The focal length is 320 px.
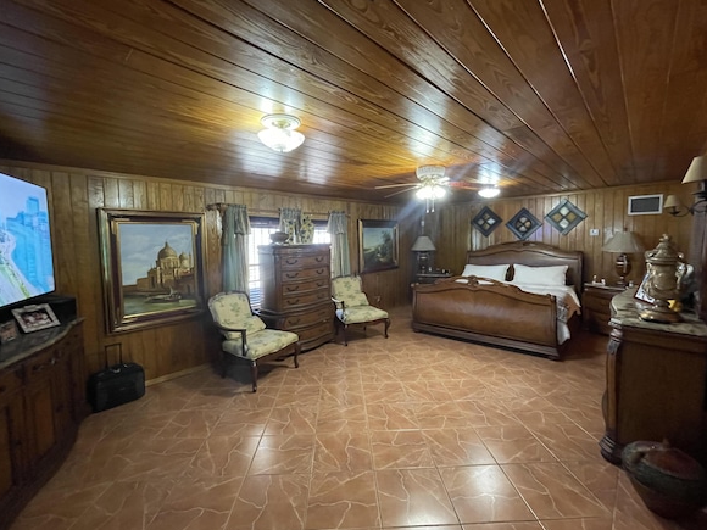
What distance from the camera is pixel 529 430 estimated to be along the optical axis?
8.33ft

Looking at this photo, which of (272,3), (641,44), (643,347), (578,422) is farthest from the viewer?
(578,422)

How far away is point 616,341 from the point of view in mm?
2133

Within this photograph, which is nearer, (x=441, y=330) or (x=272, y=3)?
(x=272, y=3)

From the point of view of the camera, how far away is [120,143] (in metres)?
2.32

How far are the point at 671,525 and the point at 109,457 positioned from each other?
139 inches

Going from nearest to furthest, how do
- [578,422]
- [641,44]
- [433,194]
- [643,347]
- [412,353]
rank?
1. [641,44]
2. [643,347]
3. [578,422]
4. [433,194]
5. [412,353]

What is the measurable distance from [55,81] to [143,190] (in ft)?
7.02

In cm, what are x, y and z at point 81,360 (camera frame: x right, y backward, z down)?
(-245, -279, 85)

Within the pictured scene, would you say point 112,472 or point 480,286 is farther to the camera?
point 480,286

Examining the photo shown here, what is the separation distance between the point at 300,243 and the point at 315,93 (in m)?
3.11

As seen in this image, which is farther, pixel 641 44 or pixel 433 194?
pixel 433 194

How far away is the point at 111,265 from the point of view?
3.20 m

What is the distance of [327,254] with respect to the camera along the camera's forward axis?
4648mm

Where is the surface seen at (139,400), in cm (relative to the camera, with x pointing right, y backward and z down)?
(-215, -314, 136)

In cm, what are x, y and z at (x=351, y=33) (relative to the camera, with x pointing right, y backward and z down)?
(-1, -118, -87)

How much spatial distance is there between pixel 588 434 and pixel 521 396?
2.03 feet

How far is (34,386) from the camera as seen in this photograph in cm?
201

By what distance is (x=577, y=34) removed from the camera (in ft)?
4.00

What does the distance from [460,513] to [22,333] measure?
3155mm

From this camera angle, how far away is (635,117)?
6.95 ft

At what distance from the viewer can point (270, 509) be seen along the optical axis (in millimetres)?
1833

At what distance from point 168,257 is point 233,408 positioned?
187cm
